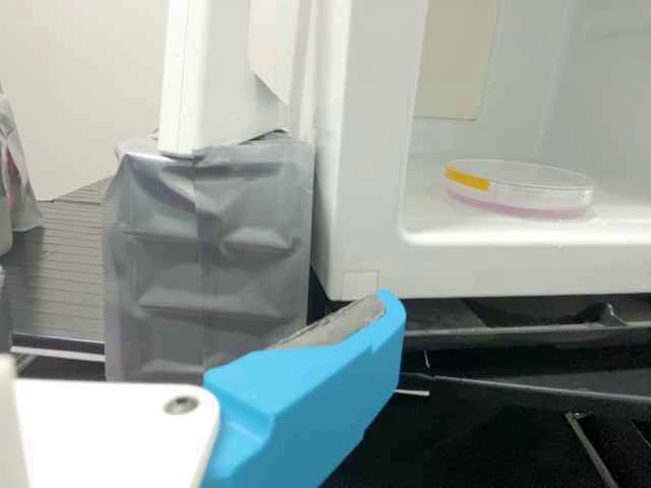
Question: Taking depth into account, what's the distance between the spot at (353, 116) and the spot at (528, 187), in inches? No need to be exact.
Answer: 5 inches

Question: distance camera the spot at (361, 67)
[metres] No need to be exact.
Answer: 0.19 metres

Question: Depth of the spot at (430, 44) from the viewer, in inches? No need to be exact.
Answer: 17 inches

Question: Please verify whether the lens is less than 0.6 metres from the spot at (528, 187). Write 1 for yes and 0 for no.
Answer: 1

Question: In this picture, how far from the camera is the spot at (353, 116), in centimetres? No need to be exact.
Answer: 20 centimetres

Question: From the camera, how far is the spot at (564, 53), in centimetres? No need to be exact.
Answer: 46 centimetres

